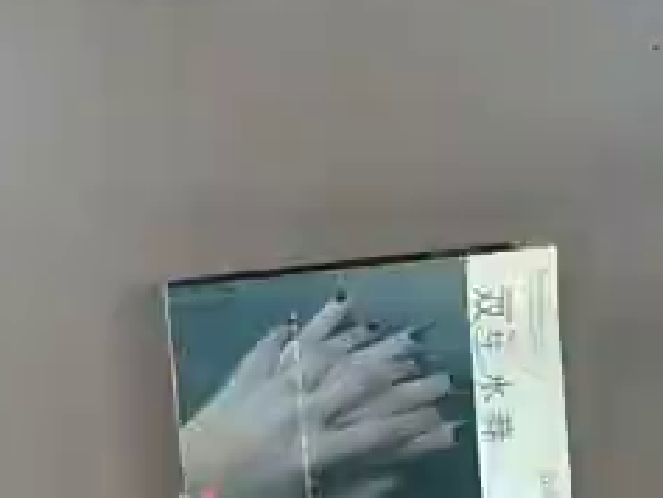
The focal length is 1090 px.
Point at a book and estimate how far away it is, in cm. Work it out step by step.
Pixel: (373, 412)
Endpoints: (180, 434), (564, 392)
Apparent size = √((564 - 180)² + (434 - 392)²) = 386 px
Real size ≈ 20.8 cm
Distance from the camera = focal length · real size / apparent size = 1090 · 20.8 / 386 = 58.7 cm
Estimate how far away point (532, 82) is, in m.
0.577
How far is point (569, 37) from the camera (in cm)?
57.4
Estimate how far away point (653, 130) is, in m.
0.580
